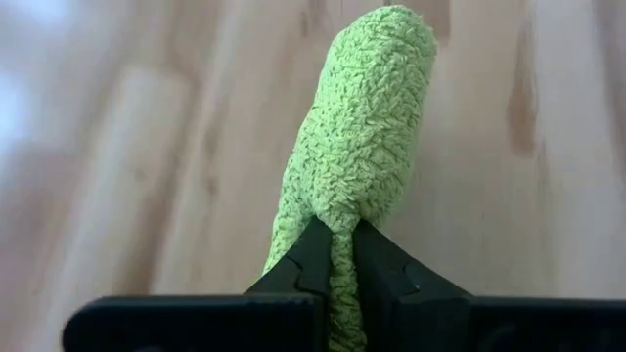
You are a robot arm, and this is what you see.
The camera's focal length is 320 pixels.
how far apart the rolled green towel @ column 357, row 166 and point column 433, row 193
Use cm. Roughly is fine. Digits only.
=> 7
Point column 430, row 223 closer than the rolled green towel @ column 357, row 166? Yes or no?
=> no
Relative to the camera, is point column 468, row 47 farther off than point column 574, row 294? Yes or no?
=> yes
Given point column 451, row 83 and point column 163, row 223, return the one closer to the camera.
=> point column 163, row 223
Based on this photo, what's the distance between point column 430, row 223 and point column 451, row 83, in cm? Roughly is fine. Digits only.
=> 8
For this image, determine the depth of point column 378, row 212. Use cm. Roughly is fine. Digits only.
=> 10
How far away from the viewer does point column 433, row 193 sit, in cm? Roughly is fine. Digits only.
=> 15
